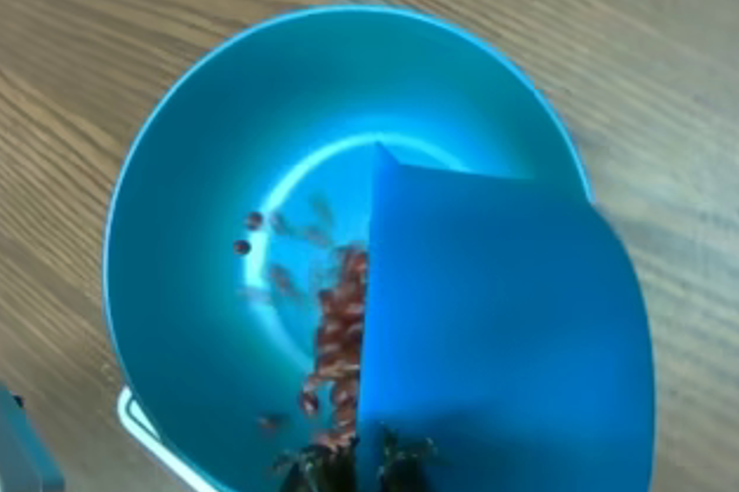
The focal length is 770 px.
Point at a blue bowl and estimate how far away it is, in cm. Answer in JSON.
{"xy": [340, 81], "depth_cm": 29.5}
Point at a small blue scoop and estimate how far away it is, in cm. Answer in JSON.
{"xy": [507, 340], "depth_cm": 10.2}
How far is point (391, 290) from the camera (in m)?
0.10
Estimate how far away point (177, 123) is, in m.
0.28
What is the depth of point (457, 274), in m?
0.10
